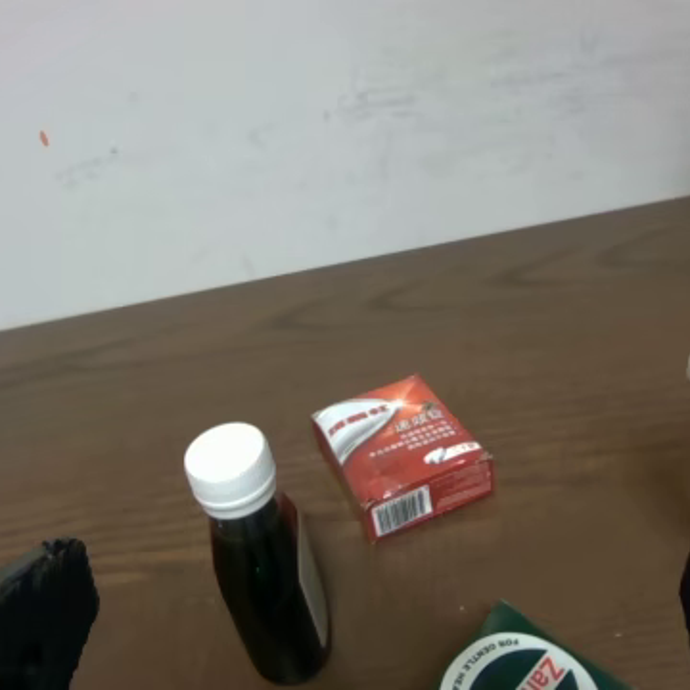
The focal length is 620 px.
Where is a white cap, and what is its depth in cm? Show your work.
Position in the image: (229, 460)
Endpoints: (216, 426), (245, 514)
Apparent span = √((245 - 216)² + (514 - 426)²) = 93 px
Physical span ≈ 3.4 cm
Distance = focal length × physical span / apparent span = 620 × 3.4 / 93 = 22.7 cm
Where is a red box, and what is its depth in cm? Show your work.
Position in the image: (413, 462)
Endpoints: (343, 478), (463, 427)
Apparent span = √((463 - 343)² + (478 - 427)²) = 130 px
Physical span ≈ 6.8 cm
Distance = focal length × physical span / apparent span = 620 × 6.8 / 130 = 32.4 cm
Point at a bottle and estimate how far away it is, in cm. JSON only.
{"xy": [267, 575], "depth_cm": 23.1}
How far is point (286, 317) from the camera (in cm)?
54.2
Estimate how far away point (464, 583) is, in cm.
28.8
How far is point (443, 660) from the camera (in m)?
0.258
